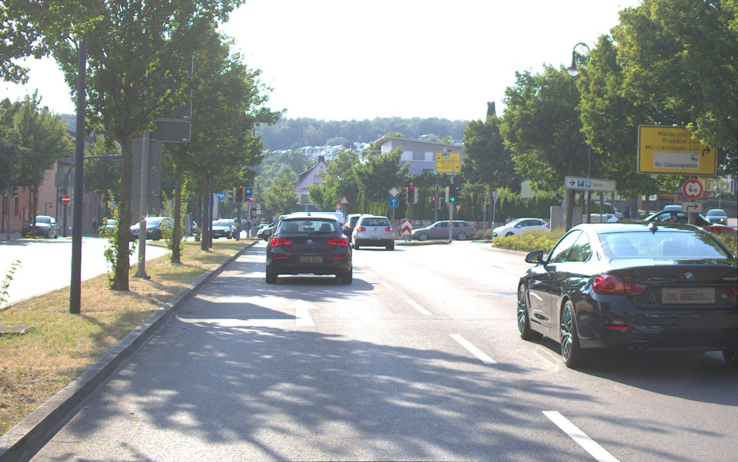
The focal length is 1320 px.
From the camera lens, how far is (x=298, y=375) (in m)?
12.0

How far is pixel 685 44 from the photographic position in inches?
1214

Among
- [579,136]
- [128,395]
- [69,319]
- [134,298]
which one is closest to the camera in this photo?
[128,395]

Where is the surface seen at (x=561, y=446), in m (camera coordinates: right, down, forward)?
(1.27, 1.42, 8.59)

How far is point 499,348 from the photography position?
48.4ft

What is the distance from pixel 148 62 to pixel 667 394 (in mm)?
12043

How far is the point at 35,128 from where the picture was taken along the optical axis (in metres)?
78.4

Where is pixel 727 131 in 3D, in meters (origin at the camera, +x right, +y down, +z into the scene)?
(8.77, -2.29, 32.07)

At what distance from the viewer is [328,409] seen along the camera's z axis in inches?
400

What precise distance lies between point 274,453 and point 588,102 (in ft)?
142

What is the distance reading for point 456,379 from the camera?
466 inches

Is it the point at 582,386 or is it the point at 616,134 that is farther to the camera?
the point at 616,134

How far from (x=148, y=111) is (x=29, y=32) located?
9036 mm

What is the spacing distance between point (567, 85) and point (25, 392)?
143 feet

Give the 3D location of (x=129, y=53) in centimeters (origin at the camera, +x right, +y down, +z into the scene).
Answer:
(-372, -269, 2064)

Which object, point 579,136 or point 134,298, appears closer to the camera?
point 134,298

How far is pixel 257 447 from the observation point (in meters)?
8.42

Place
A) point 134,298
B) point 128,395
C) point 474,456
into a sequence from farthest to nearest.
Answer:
point 134,298, point 128,395, point 474,456

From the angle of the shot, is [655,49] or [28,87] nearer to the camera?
[28,87]

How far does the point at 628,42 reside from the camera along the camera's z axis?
1306 inches

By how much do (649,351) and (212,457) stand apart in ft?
15.7

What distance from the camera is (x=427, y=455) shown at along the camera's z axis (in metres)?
8.26

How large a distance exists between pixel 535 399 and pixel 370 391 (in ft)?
4.55
